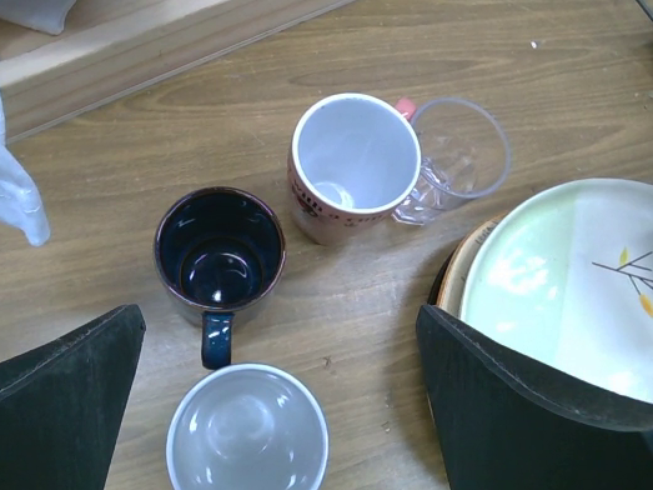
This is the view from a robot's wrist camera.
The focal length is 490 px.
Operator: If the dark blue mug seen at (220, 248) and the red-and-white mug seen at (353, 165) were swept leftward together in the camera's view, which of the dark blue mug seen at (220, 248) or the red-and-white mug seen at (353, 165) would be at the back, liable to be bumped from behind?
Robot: the red-and-white mug
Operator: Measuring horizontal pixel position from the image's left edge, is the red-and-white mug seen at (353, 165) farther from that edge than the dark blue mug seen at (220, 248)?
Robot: yes
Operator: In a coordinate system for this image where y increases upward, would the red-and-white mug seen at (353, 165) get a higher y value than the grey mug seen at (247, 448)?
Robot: yes
